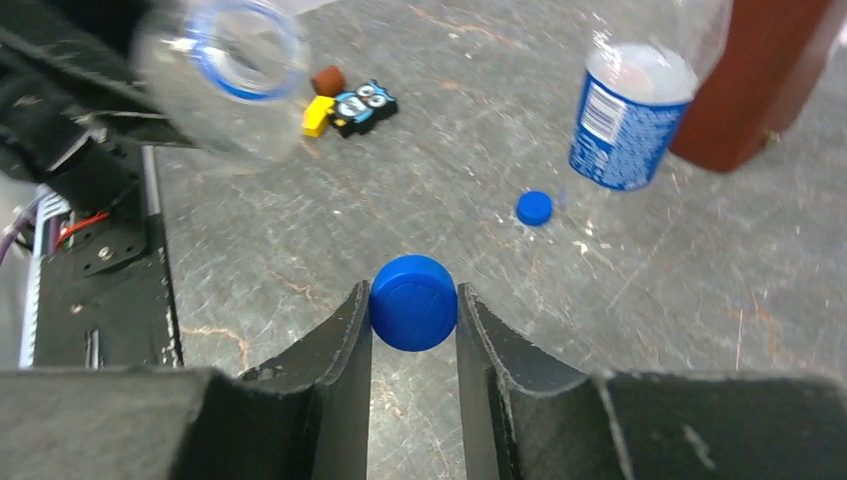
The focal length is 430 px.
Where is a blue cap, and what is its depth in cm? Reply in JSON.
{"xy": [413, 292], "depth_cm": 13.2}
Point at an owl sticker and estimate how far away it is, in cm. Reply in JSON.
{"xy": [366, 105], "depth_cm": 45.6}
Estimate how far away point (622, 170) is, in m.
0.283
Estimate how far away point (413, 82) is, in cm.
49.7
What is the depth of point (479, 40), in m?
0.523
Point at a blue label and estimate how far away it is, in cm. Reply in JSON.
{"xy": [624, 129], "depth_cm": 25.7}
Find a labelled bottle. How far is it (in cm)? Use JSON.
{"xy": [651, 60], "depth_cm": 22.0}
